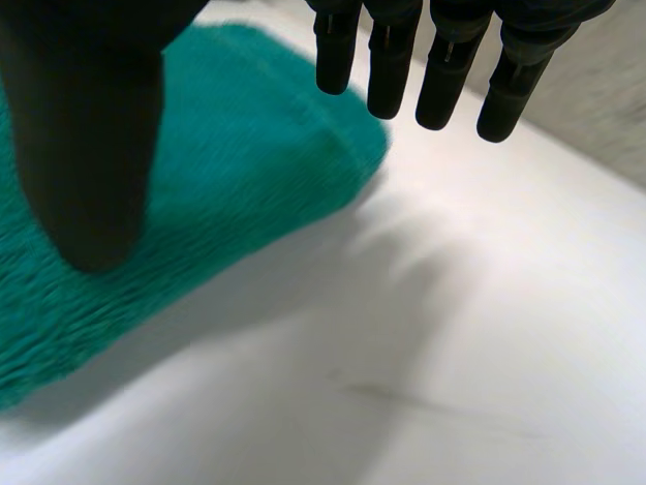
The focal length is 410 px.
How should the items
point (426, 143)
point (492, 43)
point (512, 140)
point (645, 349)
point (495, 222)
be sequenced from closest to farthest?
point (645, 349) < point (495, 222) < point (426, 143) < point (512, 140) < point (492, 43)

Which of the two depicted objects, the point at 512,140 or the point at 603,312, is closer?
the point at 603,312

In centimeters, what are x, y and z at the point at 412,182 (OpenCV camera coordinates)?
(6.1, -4.1, 27.8)

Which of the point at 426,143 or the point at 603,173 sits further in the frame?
the point at 603,173

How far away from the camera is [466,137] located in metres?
0.395

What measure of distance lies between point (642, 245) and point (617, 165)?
209mm

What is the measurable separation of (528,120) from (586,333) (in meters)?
0.419

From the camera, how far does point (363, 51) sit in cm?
54.6

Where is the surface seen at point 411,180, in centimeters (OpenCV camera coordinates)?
(6.1, -4.3, 28.1)

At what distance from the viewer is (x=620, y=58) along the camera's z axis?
18.56 inches

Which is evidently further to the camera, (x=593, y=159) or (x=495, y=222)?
(x=593, y=159)

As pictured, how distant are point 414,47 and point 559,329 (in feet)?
1.763

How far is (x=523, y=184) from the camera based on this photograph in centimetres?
35.2

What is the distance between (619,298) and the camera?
26.2 cm

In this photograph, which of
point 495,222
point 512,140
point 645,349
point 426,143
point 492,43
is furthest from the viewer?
point 492,43

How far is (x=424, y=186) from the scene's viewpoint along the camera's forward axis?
280 millimetres

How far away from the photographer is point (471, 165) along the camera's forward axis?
33.8 cm

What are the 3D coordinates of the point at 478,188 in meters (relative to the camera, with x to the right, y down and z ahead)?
(0.116, -0.040, 0.306)

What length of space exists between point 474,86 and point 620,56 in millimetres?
172

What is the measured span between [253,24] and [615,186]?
1.492 feet

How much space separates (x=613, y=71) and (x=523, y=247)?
365mm

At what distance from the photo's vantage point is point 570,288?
24.9cm

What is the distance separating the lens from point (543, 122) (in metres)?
0.544
